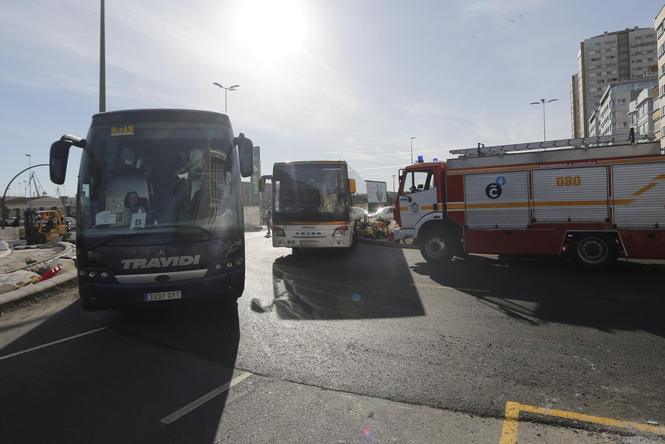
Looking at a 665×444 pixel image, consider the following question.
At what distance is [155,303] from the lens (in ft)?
19.1

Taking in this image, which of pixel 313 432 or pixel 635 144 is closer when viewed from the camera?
pixel 313 432

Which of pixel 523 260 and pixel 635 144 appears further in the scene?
pixel 523 260

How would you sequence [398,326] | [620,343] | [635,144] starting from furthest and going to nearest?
[635,144], [398,326], [620,343]

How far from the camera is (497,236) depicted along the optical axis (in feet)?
36.5

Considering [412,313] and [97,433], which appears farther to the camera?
[412,313]

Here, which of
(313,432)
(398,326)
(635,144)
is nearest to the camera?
(313,432)

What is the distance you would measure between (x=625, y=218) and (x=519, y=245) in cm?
225

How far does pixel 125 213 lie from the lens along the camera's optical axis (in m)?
5.80

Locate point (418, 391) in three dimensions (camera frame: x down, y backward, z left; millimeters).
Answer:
(1494, -3938, -761)

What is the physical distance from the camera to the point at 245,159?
21.7 feet

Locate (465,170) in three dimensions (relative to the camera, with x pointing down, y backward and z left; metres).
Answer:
(-1.34, -11.55, -3.48)

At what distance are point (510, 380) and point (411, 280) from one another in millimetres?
5406

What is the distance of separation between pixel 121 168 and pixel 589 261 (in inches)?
387

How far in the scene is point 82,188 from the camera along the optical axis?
585 cm

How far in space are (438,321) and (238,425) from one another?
3.60m

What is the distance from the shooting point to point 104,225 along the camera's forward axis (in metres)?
5.74

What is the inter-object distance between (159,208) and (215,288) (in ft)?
4.30

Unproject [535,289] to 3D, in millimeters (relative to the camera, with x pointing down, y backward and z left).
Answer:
(1239, -8249, -3751)

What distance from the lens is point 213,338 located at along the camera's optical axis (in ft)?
18.3

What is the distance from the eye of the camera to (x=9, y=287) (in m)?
8.31

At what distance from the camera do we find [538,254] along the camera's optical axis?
10.6m

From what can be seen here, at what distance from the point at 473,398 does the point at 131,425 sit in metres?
2.78
